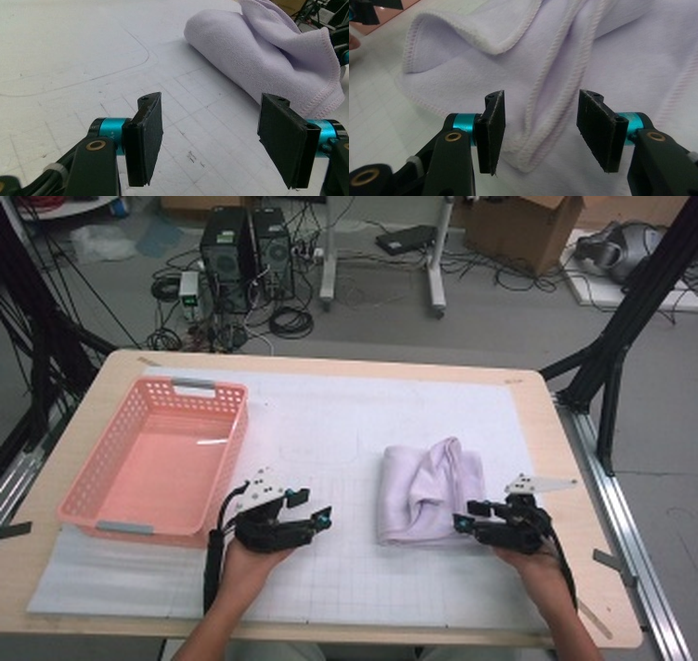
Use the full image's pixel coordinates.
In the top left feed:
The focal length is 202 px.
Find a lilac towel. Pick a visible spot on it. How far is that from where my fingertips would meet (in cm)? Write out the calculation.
Where the fingertips would meet: at (208, 111), depth ~ 11.4 cm
Lilac towel: at (268, 57), depth ~ 20.3 cm
Forward = object depth - fingertip depth = 20.3 - 11.4 = 8.9 cm
Right of the fingertips ~ 6.9 cm
Down from the fingertips ~ -4.9 cm
Distance = sqrt(forward**2 + right**2 + down**2) = sqrt(8.9**2 + 6.9**2 + (-4.9)**2) = 12.3 cm
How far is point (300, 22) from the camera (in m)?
2.56
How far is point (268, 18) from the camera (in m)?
0.24
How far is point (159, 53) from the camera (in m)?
0.24
